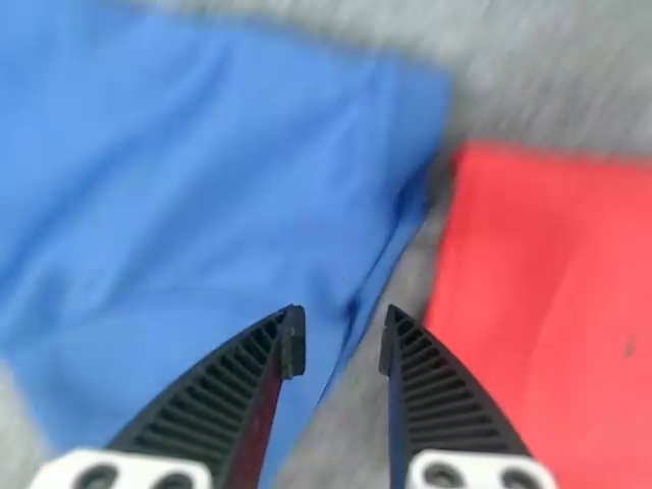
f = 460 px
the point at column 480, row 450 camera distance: 8.0 cm
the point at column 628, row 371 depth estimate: 19.1 cm
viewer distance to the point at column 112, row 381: 20.6 cm
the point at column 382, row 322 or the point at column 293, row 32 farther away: The point at column 382, row 322
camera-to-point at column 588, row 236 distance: 17.0 cm
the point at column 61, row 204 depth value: 18.0 cm
